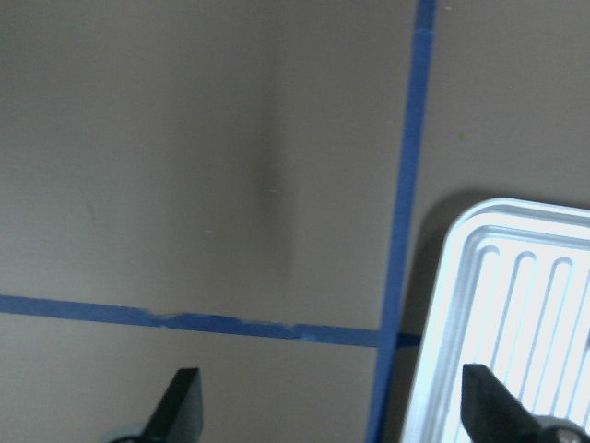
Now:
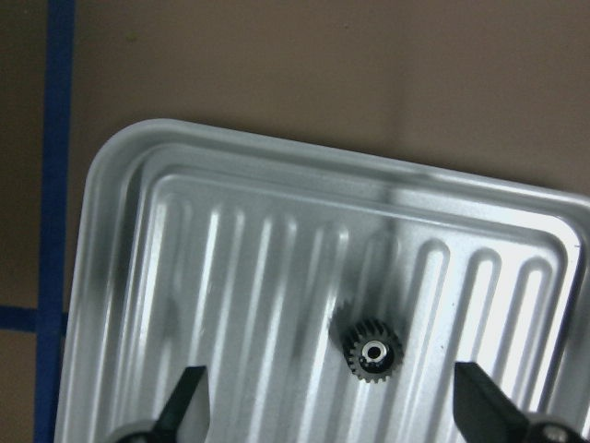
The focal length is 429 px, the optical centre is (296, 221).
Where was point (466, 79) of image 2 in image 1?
out of view
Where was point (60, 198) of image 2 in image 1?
[401, 251]
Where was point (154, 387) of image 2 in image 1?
hidden
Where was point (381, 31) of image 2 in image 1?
out of view
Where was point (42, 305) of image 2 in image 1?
[384, 327]
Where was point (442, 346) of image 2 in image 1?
out of view
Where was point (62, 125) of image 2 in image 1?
[405, 200]
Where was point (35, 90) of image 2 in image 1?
[387, 176]
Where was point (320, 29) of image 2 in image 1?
out of view
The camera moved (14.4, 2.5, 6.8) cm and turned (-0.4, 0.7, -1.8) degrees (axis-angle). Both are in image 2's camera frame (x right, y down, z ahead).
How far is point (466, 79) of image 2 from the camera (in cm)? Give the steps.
Same point in image 1: out of view, so can't triangulate
Depth by eye ≈ 15.8 cm
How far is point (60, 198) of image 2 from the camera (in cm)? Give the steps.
Same point in image 1: (401, 251)
Lens distortion: small
Without the rotation = (401, 251) rotated by (0.4, -0.7, 1.8) degrees = (394, 251)
Shift in x = 394 − 60 = 334 px
Pixels from centre = 394 − 296 = 98 px
Depth = (focal length × move right − pixels from centre × move ahead) ÷ shift = (429 × 14.4 − 98 × 6.8) ÷ 334 = (6177.6 − 666.4) ÷ 334 = 5511.2 ÷ 334 = 16.5 cm
